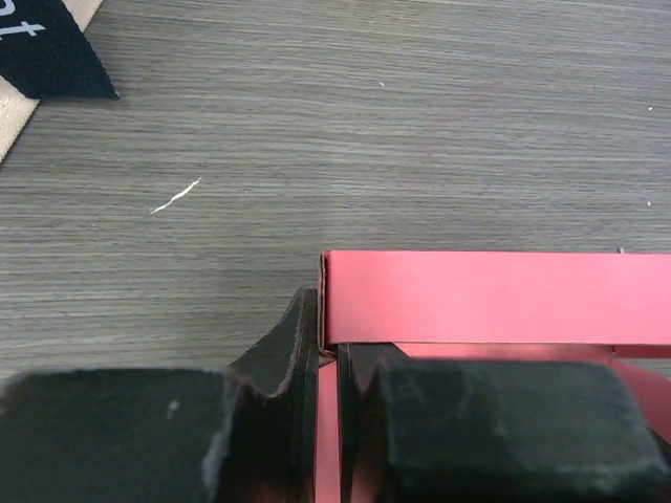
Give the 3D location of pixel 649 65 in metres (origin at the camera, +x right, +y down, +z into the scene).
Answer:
(0.180, -0.108, 0.234)

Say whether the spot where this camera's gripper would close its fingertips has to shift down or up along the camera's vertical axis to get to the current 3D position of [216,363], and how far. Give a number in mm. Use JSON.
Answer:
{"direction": "down", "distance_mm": 26}

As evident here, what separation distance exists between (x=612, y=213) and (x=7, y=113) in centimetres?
28.3

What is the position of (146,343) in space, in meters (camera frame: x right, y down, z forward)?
(-0.075, 0.036, 0.162)

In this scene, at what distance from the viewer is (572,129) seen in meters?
0.22

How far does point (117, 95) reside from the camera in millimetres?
169

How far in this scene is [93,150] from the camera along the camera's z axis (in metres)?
0.18

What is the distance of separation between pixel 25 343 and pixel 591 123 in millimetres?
284

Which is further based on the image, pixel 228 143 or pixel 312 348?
pixel 228 143

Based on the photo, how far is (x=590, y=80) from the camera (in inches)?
8.89

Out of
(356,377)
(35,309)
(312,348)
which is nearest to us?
(356,377)

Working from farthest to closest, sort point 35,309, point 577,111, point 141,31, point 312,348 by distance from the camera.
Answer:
point 577,111 → point 141,31 → point 35,309 → point 312,348

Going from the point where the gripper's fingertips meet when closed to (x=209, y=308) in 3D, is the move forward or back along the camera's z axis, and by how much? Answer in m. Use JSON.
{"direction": "forward", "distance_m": 0.020}

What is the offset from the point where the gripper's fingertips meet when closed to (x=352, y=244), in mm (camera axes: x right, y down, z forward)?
(11, -22, 35)

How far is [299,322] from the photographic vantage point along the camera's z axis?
0.11 meters

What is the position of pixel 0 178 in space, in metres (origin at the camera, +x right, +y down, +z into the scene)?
(-0.138, -0.031, 0.168)

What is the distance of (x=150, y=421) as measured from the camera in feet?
0.10

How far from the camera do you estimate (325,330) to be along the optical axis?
0.317ft

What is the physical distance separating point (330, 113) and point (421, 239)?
7.4 cm

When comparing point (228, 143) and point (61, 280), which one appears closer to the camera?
point (61, 280)

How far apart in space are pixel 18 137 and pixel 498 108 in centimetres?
22.4

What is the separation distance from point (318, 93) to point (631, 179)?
0.17m

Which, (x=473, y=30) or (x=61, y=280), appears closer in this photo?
(x=61, y=280)

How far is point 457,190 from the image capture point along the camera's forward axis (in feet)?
0.65

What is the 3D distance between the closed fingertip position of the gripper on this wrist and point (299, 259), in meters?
0.04

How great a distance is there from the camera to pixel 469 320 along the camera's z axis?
0.10 meters
